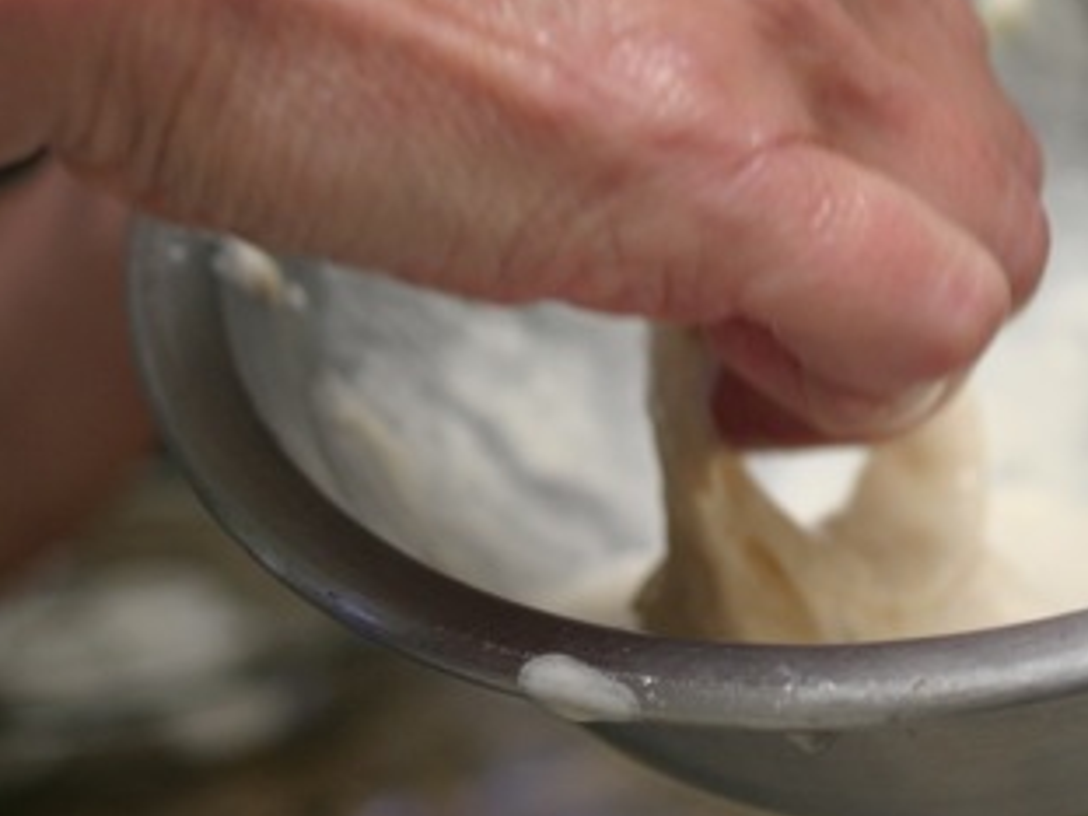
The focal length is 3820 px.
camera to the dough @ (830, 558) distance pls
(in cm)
Close to 58.1 centimetres.
